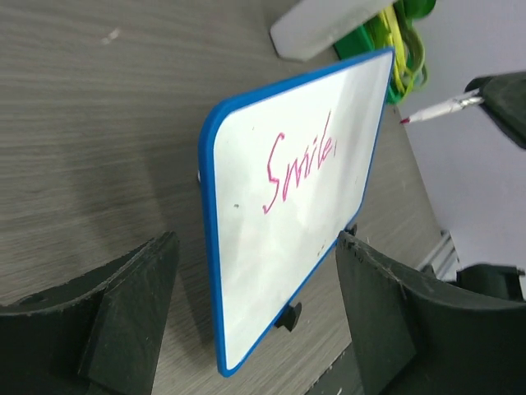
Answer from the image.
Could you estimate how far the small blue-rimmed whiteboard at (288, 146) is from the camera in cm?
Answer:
20.5 cm
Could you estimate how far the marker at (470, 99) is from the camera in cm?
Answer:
22.3 cm
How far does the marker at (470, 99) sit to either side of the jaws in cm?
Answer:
right: 14.9 cm
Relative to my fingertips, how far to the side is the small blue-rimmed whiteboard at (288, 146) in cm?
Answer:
right: 1.9 cm
